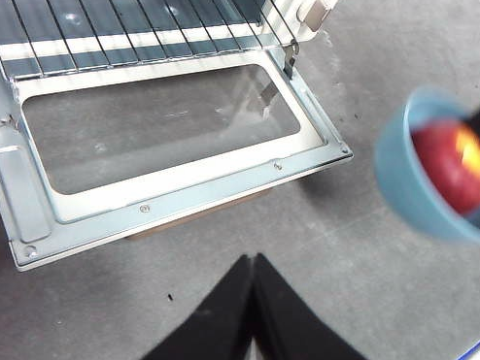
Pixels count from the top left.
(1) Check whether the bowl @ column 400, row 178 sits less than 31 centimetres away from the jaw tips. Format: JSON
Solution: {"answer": true}
